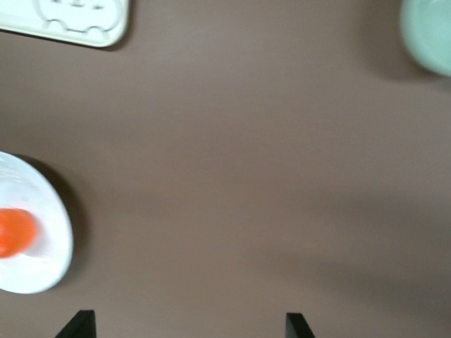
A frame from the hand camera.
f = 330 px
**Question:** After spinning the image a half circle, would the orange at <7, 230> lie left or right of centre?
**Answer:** right

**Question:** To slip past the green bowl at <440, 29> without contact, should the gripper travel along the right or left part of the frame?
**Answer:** left

